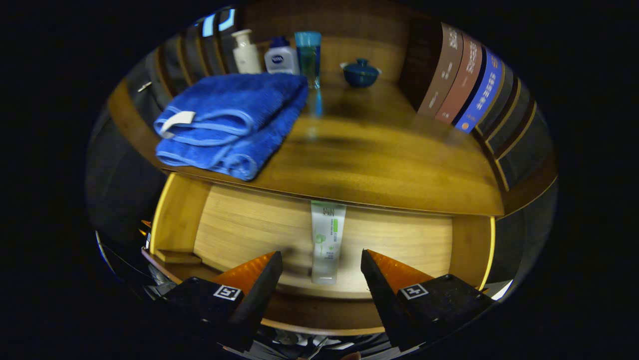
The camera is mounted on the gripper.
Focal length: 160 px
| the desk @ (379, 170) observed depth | 15.8 centimeters |
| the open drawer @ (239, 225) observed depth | 21.8 centimeters |
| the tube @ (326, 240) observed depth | 19.7 centimeters |
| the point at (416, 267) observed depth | 18.8 centimeters |
